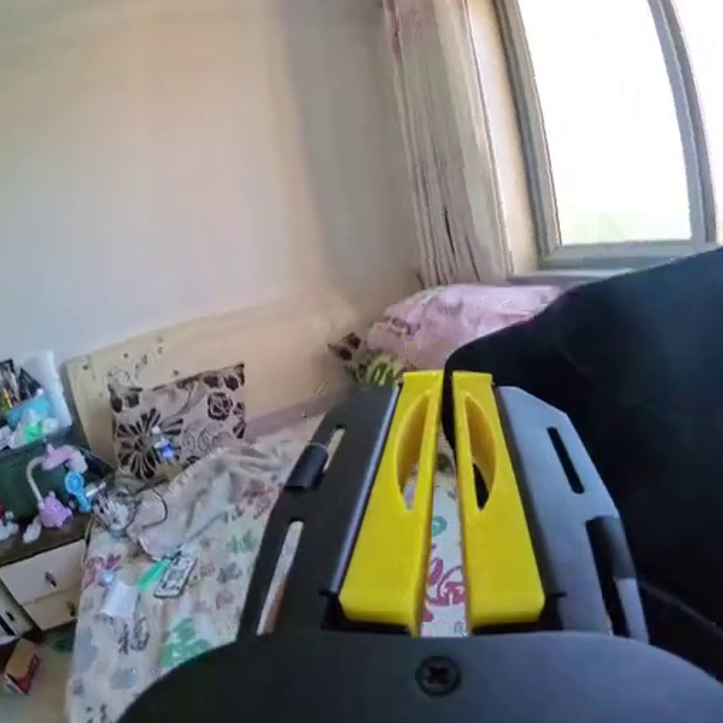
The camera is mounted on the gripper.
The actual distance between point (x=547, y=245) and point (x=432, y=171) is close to 3 feet.
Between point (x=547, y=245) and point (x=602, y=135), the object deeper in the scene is point (x=547, y=245).
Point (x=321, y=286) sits 9 feet from the camera.
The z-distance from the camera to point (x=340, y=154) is 9 feet.
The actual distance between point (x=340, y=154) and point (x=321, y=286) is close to 3 feet.
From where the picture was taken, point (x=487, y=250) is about 7 feet away.
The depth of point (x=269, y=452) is 7 feet.
